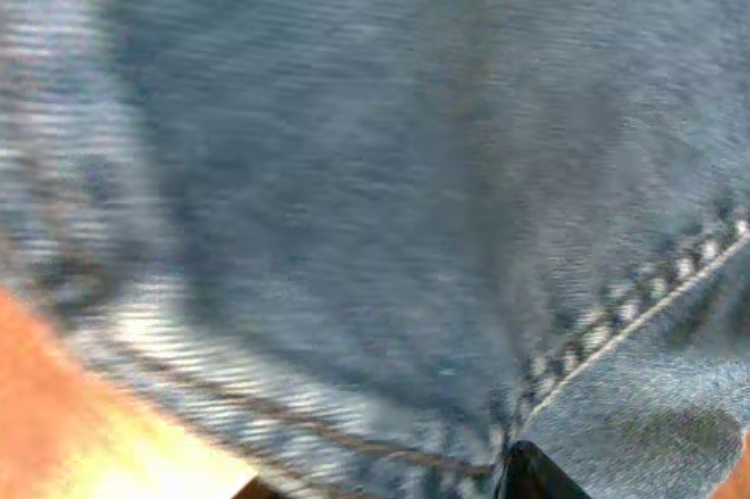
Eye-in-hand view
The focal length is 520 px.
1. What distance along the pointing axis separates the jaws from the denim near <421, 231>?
4.8 cm
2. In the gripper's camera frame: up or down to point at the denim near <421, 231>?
up
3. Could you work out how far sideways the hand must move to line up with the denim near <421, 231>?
right: 0.3 cm
